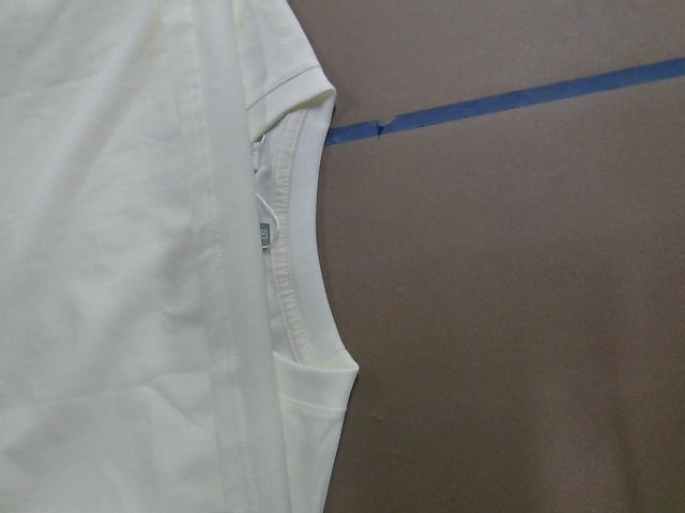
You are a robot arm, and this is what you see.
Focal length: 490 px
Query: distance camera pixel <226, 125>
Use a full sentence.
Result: From the viewpoint of this photo, pixel <226, 125> is 30.6 centimetres away.
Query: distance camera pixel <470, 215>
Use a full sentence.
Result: From the viewpoint of this photo, pixel <470, 215> is 27.0 centimetres away.
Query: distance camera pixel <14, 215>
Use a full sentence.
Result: From the viewpoint of this photo, pixel <14, 215> is 33.5 centimetres away.
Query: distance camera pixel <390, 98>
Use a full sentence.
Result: From the viewpoint of this photo, pixel <390, 98> is 29.1 centimetres away.
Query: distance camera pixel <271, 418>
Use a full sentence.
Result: From the viewpoint of this photo, pixel <271, 418> is 27.0 centimetres away.
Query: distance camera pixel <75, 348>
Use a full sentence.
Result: From the viewpoint of this photo, pixel <75, 348> is 30.7 centimetres away.
